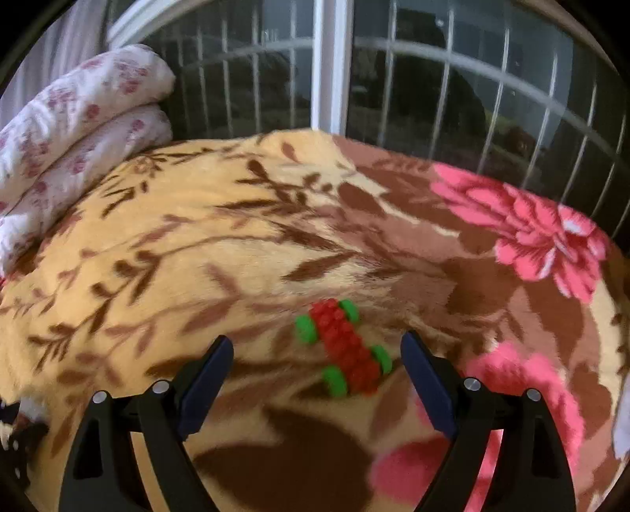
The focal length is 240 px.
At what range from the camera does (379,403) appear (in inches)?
5.09

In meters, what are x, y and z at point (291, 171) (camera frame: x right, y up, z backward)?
(-0.036, 0.138, -0.311)

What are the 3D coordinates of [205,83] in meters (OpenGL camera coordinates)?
(-0.334, 0.565, -0.497)

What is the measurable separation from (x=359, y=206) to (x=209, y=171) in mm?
234

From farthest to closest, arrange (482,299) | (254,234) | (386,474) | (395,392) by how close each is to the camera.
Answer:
(254,234) → (482,299) → (395,392) → (386,474)

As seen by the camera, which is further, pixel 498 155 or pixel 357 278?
pixel 498 155

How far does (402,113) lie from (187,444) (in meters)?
0.574

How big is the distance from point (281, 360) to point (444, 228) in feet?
0.714

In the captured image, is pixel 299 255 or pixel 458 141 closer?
pixel 299 255

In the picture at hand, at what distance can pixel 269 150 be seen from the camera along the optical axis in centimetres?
35.5

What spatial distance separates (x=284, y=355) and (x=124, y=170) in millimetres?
512

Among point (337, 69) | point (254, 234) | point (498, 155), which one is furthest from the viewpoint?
point (498, 155)

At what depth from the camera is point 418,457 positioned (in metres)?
0.104

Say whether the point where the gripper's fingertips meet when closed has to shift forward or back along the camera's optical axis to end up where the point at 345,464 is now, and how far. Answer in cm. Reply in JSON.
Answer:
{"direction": "back", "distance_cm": 2.3}

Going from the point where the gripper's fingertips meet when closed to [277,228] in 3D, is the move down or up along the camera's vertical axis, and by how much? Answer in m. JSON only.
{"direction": "up", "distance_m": 0.080}

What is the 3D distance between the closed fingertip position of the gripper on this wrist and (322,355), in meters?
0.026

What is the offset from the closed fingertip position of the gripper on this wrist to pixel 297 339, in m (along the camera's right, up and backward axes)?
(-0.014, -0.008, -0.028)

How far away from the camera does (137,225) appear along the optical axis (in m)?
0.241

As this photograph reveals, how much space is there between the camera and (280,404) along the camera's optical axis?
130 mm

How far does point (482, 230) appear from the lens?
0.239 meters

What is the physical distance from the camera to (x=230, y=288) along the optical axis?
0.184m

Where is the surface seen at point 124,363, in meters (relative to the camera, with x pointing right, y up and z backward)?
(-0.152, -0.071, -0.136)

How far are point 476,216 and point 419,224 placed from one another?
0.311ft

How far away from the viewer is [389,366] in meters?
0.133

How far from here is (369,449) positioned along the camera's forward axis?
0.112m

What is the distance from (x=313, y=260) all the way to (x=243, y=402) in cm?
12.6

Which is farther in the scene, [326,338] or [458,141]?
[458,141]
